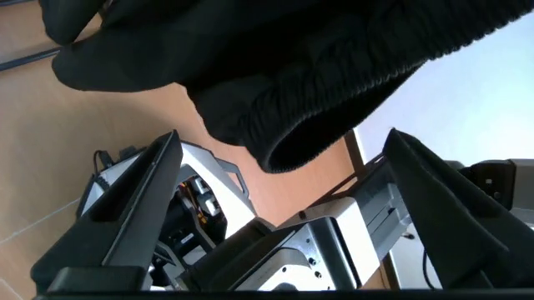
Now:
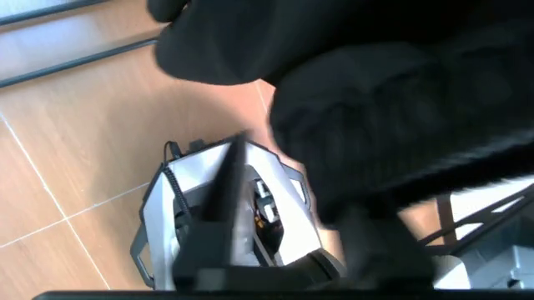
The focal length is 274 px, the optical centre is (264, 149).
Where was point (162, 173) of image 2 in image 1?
[95, 184]
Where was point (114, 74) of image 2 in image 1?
[20, 87]
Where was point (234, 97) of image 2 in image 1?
[161, 102]
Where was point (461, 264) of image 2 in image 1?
[355, 202]
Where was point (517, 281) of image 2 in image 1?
[394, 209]
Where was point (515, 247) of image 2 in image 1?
[389, 184]
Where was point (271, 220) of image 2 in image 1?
[213, 213]
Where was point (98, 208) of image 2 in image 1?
[19, 237]
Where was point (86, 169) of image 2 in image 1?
out of view
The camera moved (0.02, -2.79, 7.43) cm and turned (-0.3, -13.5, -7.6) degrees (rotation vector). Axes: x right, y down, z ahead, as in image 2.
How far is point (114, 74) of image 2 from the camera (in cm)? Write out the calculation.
Same point in image 1: (20, 87)
Lens distortion: small
Without the rotation = (20, 87) rotated by (0.3, 13.5, 7.6) degrees = (125, 72)
Parallax in x = 125 − 114 = 11 px
Pixels from centre = 125 − 264 = -139 px
Depth = (focal length × move right − pixels from centre × move ahead) ÷ parallax = (274 × 0.02 − (-139) × 7.43) ÷ 11 = (5.48 − (-1032.77)) ÷ 11 = 1038.25 ÷ 11 = 94.4 cm
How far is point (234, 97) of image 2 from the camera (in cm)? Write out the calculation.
Same point in image 1: (161, 102)
Lens distortion: small
Without the rotation = (161, 102) rotated by (0.3, 13.5, 7.6) degrees = (236, 95)
Parallax in x = 236 − 234 = 2 px, too small to triangulate
Estimated depth ≈ 111.7 cm
